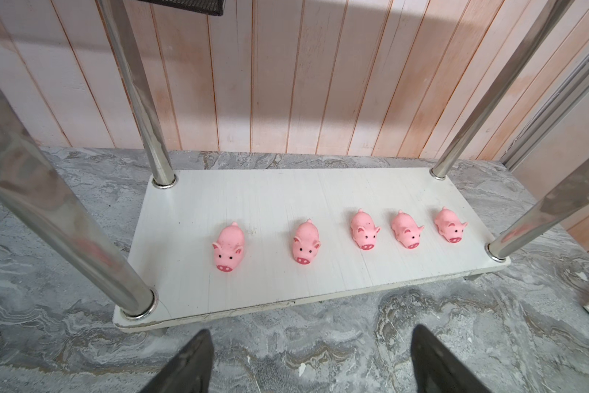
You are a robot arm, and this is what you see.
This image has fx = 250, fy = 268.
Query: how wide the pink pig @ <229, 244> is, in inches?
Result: roughly 1.2 in
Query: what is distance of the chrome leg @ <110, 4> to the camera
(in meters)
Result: It's roughly 0.198 m from the lens.
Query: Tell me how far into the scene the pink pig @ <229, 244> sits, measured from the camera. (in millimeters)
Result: Depth: 263 mm.
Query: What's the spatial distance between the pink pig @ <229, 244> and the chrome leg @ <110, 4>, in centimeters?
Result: Around 21.6 cm, point to point.
